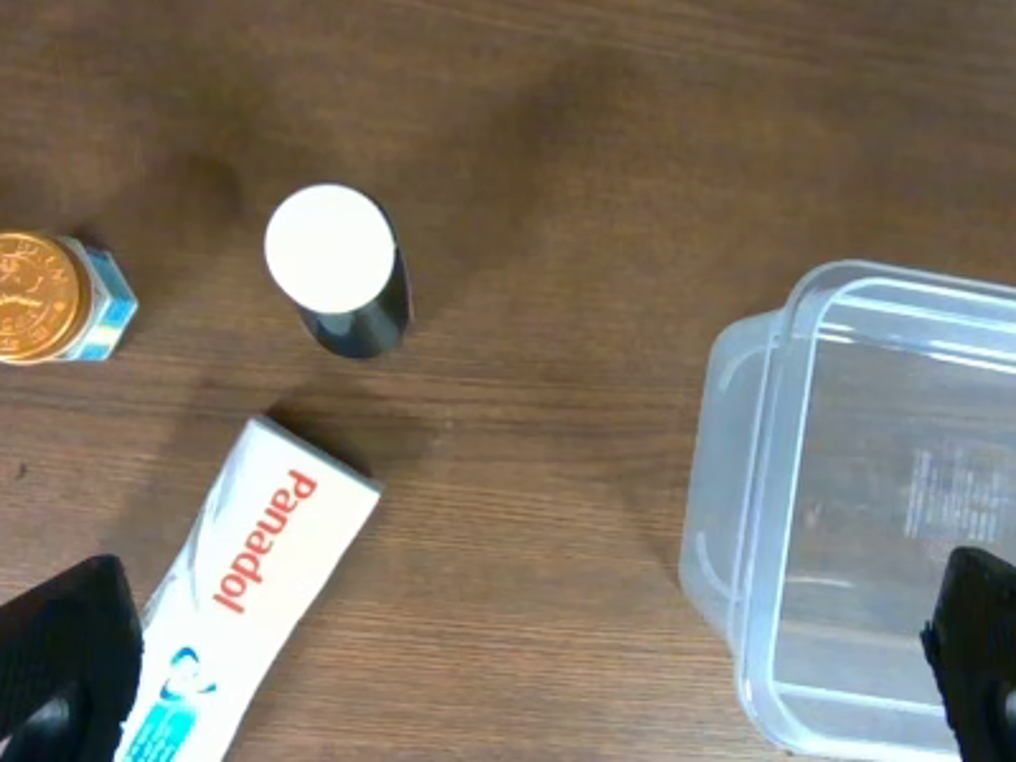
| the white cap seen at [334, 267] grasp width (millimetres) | 31 |
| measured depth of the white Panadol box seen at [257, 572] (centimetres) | 26.3 |
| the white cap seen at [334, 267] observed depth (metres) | 0.197 |
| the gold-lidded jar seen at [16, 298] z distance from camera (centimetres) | 24.2 |
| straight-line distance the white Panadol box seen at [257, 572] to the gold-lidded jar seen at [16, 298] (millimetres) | 111 |
